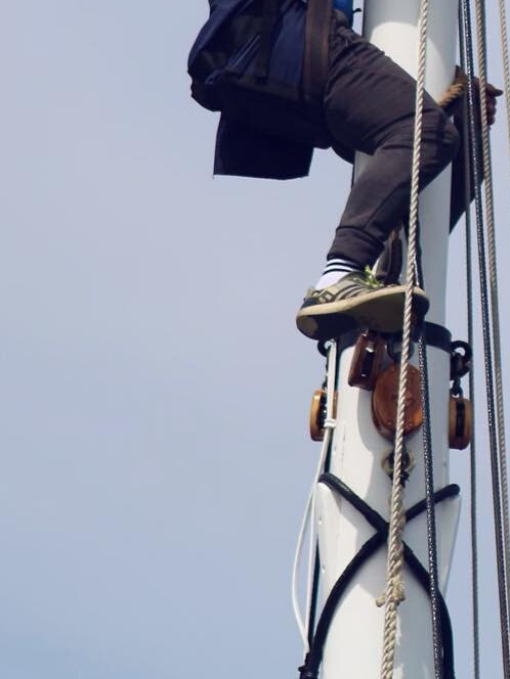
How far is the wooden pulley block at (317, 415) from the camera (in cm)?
1759.4
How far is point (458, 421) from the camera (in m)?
18.125
